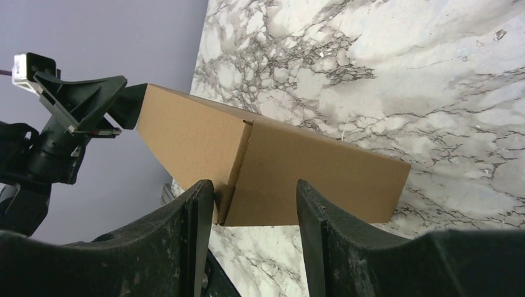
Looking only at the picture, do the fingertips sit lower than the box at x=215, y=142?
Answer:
yes
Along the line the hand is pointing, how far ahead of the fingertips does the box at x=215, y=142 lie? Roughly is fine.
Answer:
1 inch
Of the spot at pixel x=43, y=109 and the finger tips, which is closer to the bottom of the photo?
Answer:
the finger tips
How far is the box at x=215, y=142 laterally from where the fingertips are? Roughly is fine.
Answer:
1 inch to the left
